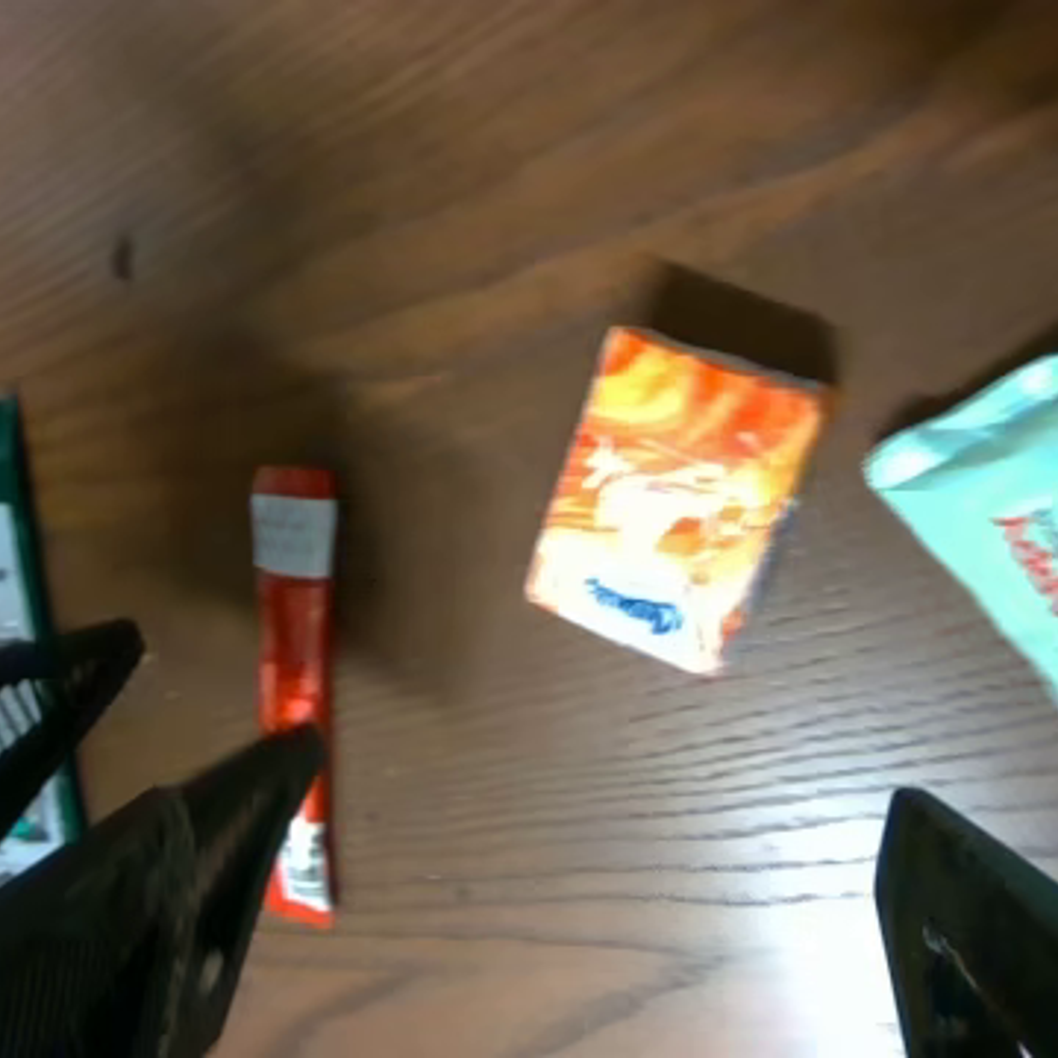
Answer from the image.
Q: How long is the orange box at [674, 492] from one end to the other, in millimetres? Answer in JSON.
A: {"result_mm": 74}
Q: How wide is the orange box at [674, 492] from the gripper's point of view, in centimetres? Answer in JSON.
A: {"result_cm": 5.2}
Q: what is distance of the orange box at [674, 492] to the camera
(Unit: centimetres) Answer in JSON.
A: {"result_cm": 22.3}
